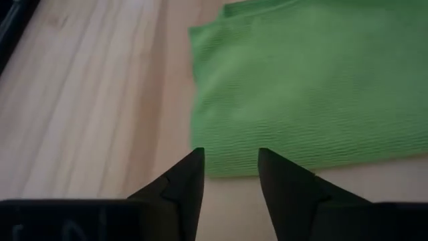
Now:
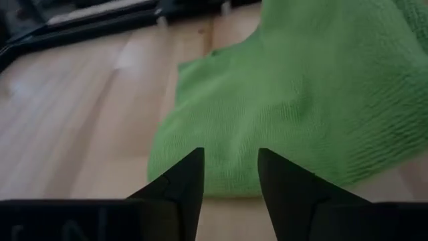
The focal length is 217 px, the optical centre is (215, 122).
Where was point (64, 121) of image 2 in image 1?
[128, 48]
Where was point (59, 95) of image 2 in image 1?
[113, 22]
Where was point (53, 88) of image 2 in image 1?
[103, 15]
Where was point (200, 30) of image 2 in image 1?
out of view
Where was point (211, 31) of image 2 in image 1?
out of view
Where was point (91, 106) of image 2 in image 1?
[152, 32]
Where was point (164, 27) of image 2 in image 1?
out of view
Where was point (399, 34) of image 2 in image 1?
out of view
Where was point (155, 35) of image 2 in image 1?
out of view
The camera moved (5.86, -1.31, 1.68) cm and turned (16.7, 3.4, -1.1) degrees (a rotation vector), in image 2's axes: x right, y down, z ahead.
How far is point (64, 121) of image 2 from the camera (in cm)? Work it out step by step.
In image 1: (128, 48)
Lens distortion: small
Without the rotation = (128, 48) rotated by (-16.7, -3.4, 1.1) degrees = (119, 111)
Shift in x = 119 - 64 = 55 px
Pixels from centre = 119 - 215 = -96 px
Depth = (focal length · move right - pixels from centre · move ahead) / shift = (217 · 5.86 - (-96) · 1.68) / 55 = (1271.62 - (-161.28)) / 55 = 1432.9 / 55 = 26.1 cm
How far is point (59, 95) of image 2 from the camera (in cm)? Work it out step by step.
In image 1: (113, 22)
Lens distortion: small
Without the rotation = (113, 22) rotated by (-16.7, -3.4, 1.1) degrees = (108, 88)
Shift in x = 108 - 59 = 49 px
Pixels from centre = 108 - 215 = -107 px
Depth = (focal length · move right - pixels from centre · move ahead) / shift = (217 · 5.86 - (-107) · 1.68) / 49 = (1271.62 - (-179.76)) / 49 = 1451.38 / 49 = 29.6 cm
